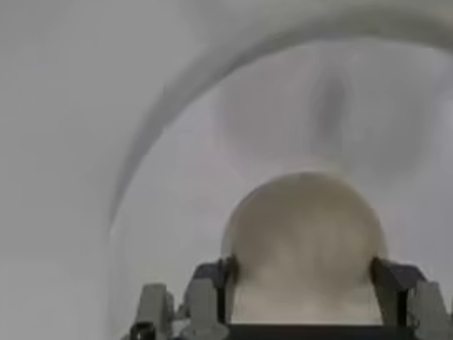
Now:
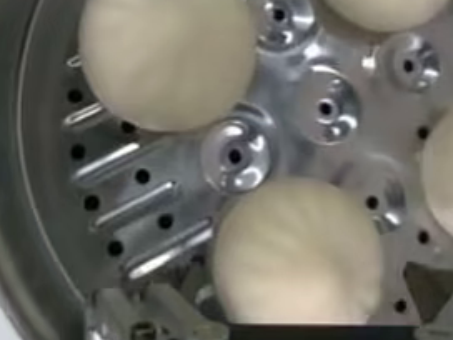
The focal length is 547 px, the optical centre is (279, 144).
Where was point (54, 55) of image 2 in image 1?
out of view
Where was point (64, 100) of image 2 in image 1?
out of view
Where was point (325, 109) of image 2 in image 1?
out of view
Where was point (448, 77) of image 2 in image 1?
out of view
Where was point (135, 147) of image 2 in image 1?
out of view
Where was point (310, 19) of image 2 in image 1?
out of view
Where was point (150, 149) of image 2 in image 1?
out of view
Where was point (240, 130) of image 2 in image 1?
out of view
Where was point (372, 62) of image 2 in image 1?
out of view
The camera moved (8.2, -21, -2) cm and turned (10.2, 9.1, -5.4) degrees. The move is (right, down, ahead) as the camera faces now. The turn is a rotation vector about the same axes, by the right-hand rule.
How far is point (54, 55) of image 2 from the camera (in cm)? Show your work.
In image 1: out of view, so can't triangulate
Estimated depth: about 23.9 cm
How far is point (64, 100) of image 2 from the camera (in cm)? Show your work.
In image 1: out of view, so can't triangulate
Estimated depth: about 24.1 cm
